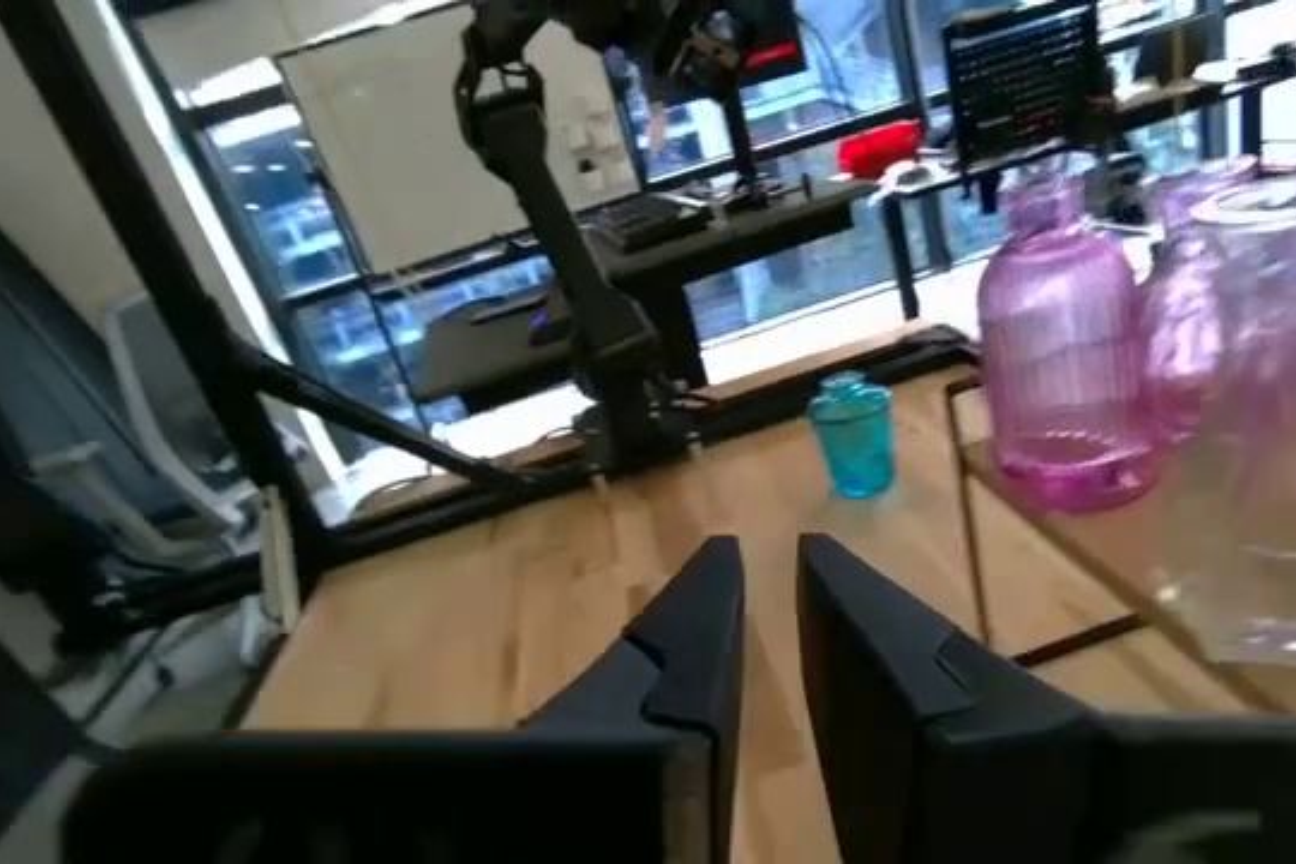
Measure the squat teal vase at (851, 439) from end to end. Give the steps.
True size ≈ 10.5 cm
Edges: (849, 372), (853, 497)
Size in the image = √((853 − 849)² + (497 − 372)²) = 125 px
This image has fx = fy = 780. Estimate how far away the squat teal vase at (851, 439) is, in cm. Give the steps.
Distance from the camera = focal length × true size ÷ size in the image = 780 × 10.5 ÷ 125 = 65.5 cm
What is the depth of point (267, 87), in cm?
328.6
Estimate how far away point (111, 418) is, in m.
2.646
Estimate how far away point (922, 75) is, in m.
3.644
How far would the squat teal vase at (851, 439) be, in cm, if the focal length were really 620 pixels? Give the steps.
Distance from the camera = focal length × true size ÷ size in the image = 620 × 10.5 ÷ 125 = 52.1 cm
